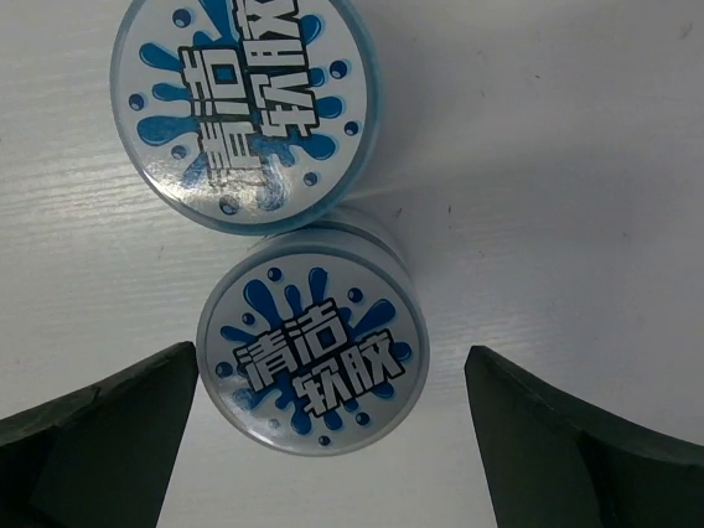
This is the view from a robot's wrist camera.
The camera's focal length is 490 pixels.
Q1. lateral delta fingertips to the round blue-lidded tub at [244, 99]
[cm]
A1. 1.8cm left

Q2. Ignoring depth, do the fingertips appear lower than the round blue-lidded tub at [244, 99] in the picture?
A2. yes

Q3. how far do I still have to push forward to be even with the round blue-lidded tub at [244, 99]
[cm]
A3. ~2.5cm

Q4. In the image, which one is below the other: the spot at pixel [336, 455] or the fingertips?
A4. the spot at pixel [336, 455]

